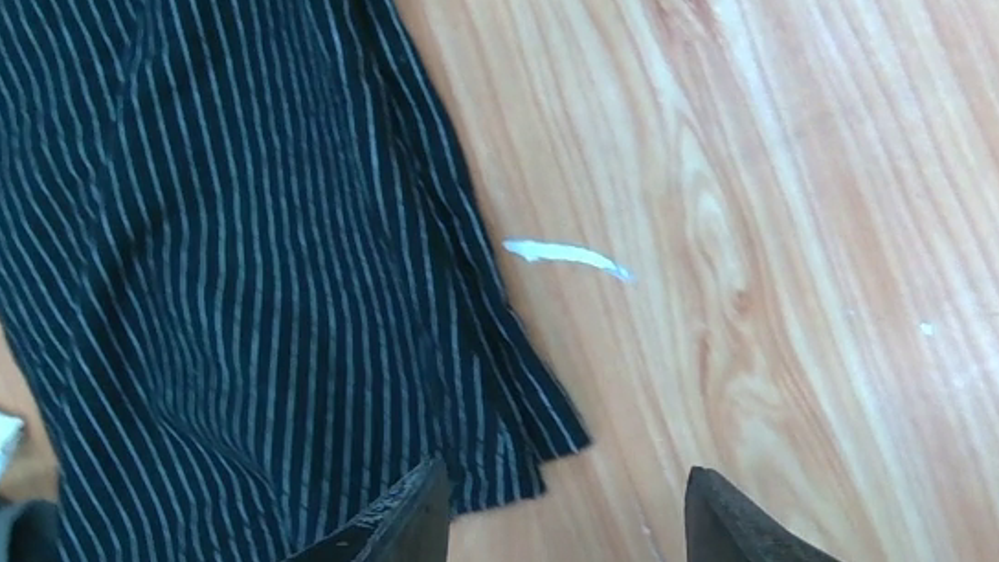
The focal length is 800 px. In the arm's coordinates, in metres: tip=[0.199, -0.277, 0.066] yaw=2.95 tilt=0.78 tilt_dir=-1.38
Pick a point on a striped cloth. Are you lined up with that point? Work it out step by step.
Striped cloth: at (184, 142)
Going straight down, the gripper lands at: (644, 422)
Offset right in the picture ≈ -0.124 m
Offset up in the picture ≈ 0.070 m
Picture right, in the arm's axes = (cos(yaw), sin(yaw)) = (cos(2.95), sin(2.95)) = (-0.982, 0.190)
Picture up, in the arm's axes = (-sin(yaw), cos(yaw)) = (-0.190, -0.982)
Move = offset right × picture right + offset up × picture up = -0.124 × (-0.982, 0.190) + 0.070 × (-0.190, -0.982) = (0.108, -0.092) m
Goal = tip + move = (0.199, -0.277) + (0.108, -0.092) = (0.307, -0.369) m
Distance to move = √(0.108² + (-0.092)²) = 0.142 m
Lined up (within 0.02 m)? 0.142 ≥ 0.02, so no
